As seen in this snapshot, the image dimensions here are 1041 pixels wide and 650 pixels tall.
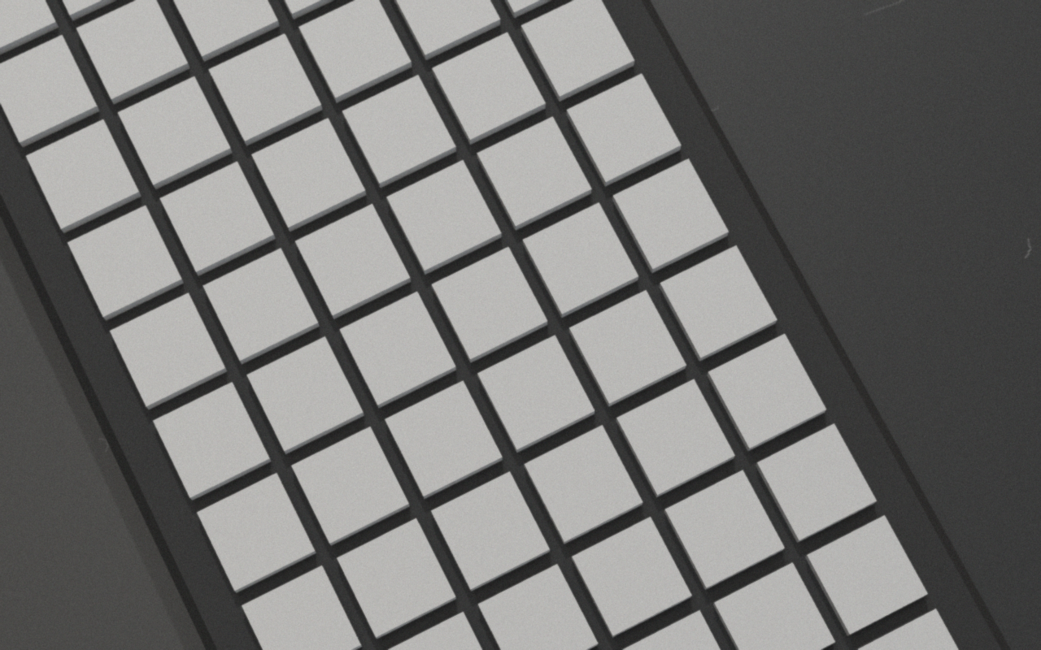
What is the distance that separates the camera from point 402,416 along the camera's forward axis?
0.421 metres

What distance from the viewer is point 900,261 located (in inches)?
17.54

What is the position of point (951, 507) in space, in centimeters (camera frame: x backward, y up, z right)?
(-43.4, -3.5, 8.2)

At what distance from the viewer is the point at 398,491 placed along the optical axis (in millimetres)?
418

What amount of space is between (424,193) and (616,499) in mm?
68

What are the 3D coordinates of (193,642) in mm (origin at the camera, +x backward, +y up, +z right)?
(-428, -59, -61)

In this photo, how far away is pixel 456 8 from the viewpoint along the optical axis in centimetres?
44.0

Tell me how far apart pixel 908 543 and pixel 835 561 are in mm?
14

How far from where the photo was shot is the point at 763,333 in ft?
1.404

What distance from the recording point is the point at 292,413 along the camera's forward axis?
0.421 meters

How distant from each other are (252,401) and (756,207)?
0.101 metres

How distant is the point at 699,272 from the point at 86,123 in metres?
0.120

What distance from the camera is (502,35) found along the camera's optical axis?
0.438 m

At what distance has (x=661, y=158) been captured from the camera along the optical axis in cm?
43.6

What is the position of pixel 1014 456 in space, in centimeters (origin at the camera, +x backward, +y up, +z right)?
(-43.7, -2.5, 9.4)

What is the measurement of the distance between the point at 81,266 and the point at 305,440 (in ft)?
0.176

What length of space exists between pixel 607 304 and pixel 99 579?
108 millimetres

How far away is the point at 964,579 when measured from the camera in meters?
0.418
